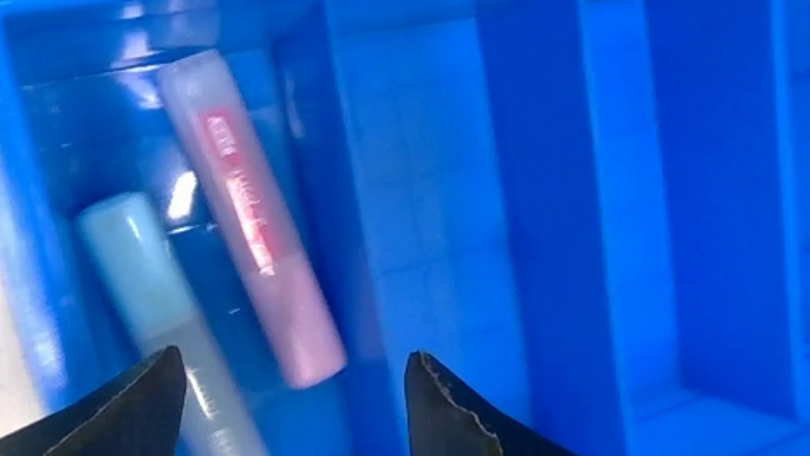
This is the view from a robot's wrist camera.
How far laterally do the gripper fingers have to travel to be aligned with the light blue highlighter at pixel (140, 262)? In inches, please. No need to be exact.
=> 2 left
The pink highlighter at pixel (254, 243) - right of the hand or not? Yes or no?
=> no
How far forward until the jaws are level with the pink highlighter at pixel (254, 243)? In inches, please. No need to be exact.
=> 3
